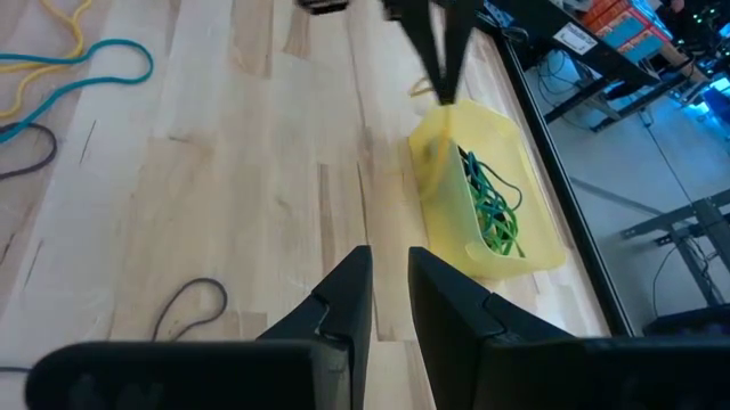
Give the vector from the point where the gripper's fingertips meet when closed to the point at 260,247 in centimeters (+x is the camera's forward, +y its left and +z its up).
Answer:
(16.0, 8.5, -1.4)

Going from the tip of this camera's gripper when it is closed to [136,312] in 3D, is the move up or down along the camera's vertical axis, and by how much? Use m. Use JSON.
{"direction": "down", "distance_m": 0.044}

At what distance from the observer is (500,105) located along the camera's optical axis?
603 millimetres

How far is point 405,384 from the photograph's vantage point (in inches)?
11.01

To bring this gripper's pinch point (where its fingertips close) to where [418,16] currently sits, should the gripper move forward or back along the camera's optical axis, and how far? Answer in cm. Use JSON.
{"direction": "forward", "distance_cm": 12.3}

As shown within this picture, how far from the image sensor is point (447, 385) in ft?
0.25

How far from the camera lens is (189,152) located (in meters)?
0.27

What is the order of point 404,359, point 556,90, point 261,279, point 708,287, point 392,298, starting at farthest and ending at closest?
point 556,90 > point 708,287 > point 392,298 > point 404,359 > point 261,279

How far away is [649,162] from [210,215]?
4.51 meters

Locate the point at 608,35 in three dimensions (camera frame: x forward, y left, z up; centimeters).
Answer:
(136.5, -91.4, 62.3)

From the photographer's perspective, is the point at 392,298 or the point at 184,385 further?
the point at 392,298

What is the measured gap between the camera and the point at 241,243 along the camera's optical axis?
0.26 m

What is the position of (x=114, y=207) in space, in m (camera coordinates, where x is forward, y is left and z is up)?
(0.229, 0.154, -0.003)

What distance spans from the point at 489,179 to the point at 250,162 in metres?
0.29

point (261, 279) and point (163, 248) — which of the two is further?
point (261, 279)

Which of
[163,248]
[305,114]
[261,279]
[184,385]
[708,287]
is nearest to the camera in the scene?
[184,385]

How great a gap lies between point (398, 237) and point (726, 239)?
2.85m

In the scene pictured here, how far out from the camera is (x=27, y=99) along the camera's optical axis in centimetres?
23.0

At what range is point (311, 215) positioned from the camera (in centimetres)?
30.6

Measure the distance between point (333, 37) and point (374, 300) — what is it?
12.30 inches

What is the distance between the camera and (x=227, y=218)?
0.27 m

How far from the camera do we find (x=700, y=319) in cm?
207.1

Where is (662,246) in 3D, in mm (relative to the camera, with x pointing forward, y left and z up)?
(2870, -2340, -340)

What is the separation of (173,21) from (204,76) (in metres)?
0.06

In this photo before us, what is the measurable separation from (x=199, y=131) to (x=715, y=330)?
9.082 feet

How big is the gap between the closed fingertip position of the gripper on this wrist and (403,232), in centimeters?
24.5

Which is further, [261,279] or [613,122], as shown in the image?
[613,122]
